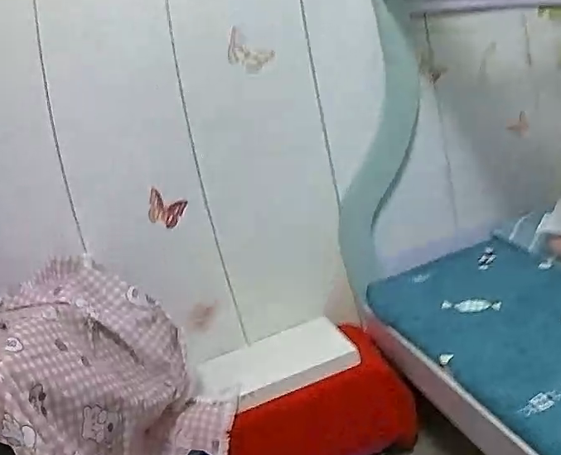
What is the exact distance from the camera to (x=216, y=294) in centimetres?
159.3

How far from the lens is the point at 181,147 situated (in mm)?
1500

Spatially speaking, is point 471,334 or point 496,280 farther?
point 496,280

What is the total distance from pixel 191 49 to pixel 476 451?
1.463 m

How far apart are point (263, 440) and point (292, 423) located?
0.094 metres

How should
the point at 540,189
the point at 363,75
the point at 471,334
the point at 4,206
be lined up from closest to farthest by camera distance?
1. the point at 471,334
2. the point at 4,206
3. the point at 363,75
4. the point at 540,189

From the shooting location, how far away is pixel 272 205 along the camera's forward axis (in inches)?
62.38

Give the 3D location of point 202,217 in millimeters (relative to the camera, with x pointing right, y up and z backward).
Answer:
(-238, 35, -1545)

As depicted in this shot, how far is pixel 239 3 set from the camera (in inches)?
57.32

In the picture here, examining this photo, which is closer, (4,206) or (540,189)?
(4,206)

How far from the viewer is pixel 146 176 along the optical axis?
4.903 ft

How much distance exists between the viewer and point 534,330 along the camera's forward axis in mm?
1113

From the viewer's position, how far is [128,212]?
1.499 metres

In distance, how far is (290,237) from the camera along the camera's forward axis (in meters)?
1.610

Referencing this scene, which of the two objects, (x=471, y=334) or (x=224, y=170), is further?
(x=224, y=170)

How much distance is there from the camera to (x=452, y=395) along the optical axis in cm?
109.1

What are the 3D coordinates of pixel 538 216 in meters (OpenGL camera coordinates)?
(0.897, 0.059, -1.644)

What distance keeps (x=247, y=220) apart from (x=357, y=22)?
2.313ft

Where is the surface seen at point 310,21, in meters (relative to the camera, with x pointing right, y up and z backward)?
(0.058, 0.637, -1.502)

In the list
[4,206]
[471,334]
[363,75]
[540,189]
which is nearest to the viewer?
[471,334]

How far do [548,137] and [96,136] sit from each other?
1.557 meters

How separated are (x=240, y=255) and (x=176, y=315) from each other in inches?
10.86

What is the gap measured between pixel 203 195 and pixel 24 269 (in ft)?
1.997
